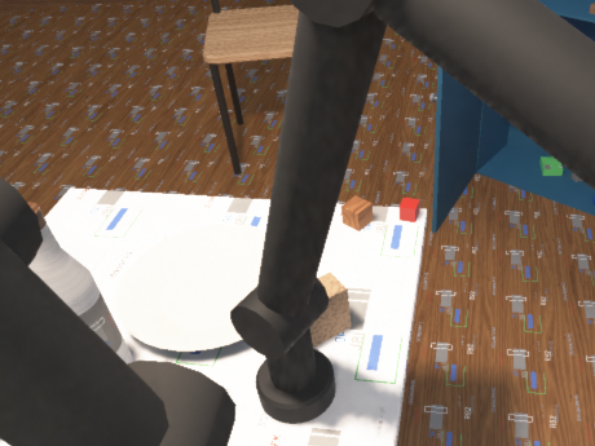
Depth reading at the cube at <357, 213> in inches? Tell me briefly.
Its depth is about 34.1 inches.

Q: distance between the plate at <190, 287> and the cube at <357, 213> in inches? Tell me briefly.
Close to 9.9 inches.

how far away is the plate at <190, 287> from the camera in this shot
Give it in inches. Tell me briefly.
The camera is 32.7 inches from the plate at <190, 287>.

